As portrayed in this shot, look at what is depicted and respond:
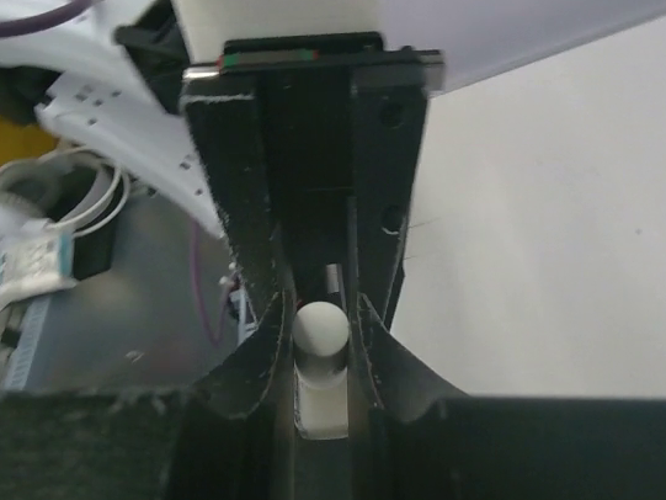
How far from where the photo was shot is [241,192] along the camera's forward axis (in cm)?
14.5

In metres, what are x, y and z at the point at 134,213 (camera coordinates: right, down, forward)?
(-0.321, -0.059, 0.773)

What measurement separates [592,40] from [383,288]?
0.66 m

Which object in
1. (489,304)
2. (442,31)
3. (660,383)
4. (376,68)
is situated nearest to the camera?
(376,68)

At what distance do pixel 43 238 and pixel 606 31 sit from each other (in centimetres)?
86.4

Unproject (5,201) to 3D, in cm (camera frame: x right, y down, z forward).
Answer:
(-49.6, -7.4, 71.6)

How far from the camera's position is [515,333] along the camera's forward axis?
1.496 ft

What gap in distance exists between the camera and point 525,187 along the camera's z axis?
541mm

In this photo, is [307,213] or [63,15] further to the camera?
[63,15]

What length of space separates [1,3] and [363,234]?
0.31 m

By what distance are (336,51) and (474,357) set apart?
37.7cm

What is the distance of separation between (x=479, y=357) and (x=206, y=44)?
15.53 inches

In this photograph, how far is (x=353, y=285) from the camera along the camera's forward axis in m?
0.16

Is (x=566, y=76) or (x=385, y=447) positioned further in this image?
(x=566, y=76)

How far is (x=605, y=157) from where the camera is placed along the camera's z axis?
52.4 centimetres

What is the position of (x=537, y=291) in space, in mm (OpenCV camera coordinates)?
(200, 40, 471)

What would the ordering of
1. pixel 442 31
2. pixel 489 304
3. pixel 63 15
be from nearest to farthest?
pixel 63 15 < pixel 489 304 < pixel 442 31

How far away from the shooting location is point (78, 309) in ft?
2.29

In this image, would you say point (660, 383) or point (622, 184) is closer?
point (660, 383)

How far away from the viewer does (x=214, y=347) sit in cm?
57.4

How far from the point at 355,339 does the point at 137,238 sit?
0.70 meters

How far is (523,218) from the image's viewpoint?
0.52 meters

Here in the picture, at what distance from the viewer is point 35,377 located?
655 millimetres
